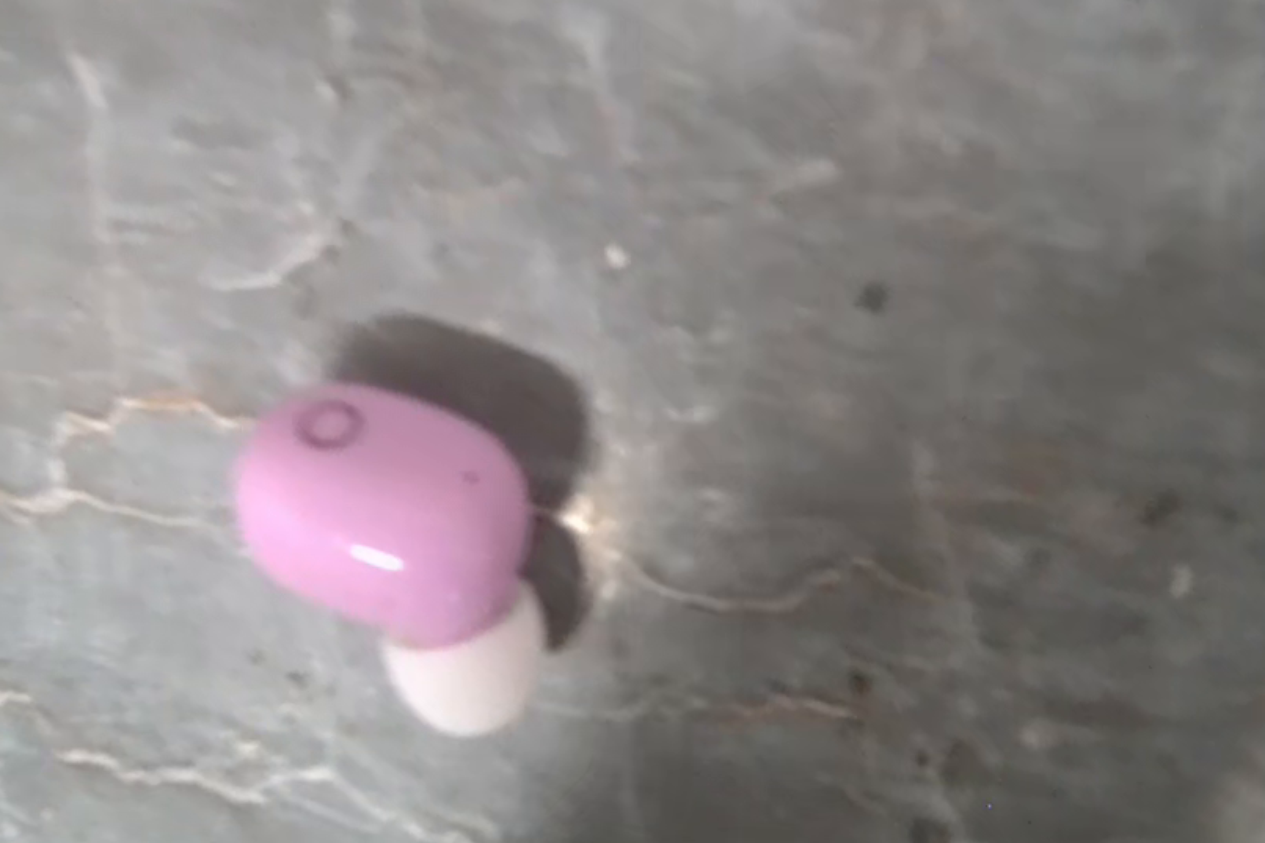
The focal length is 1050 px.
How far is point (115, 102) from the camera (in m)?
0.08
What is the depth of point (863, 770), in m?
0.08
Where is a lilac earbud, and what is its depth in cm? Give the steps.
Pixel: (385, 512)
Endpoints: (276, 406), (542, 658)
Span in the image = √((542 − 276)² + (658 − 406)²) = 366 px
Real span ≈ 2.5 cm
Distance = focal length × real span ÷ span in the image = 1050 × 2.5 ÷ 366 = 7.2 cm
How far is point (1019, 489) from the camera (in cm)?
7.3
